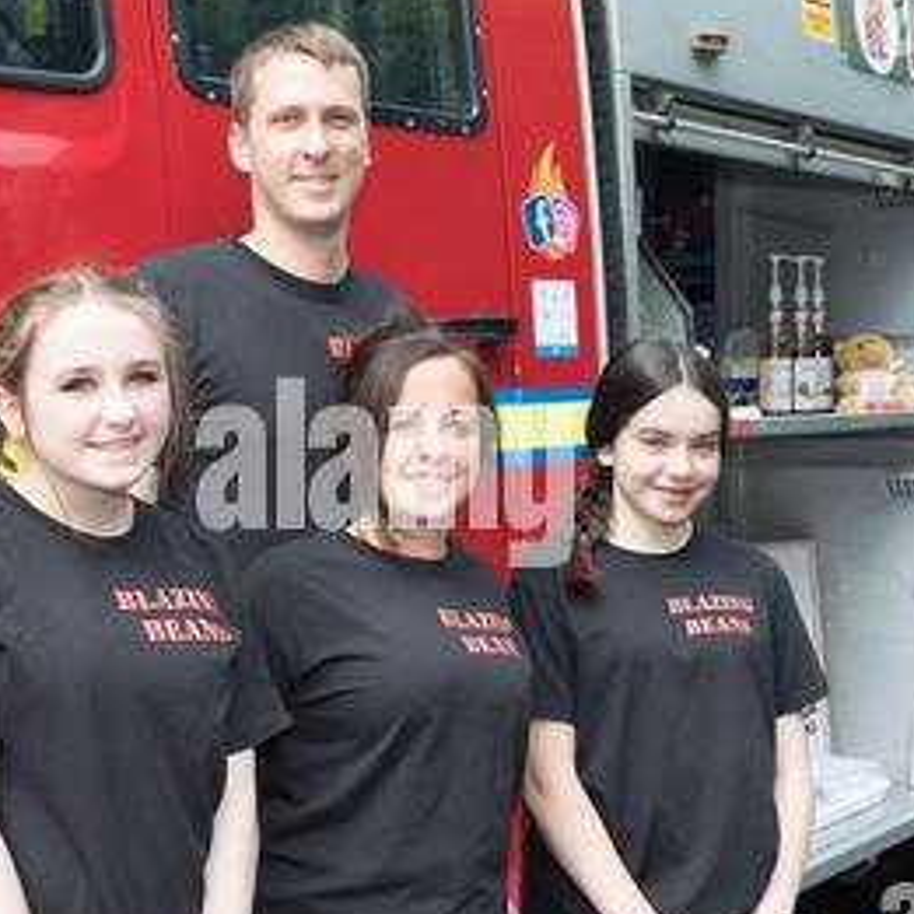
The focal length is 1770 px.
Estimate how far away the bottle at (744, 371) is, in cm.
418.0
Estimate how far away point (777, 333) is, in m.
4.145
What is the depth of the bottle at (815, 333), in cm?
421.5
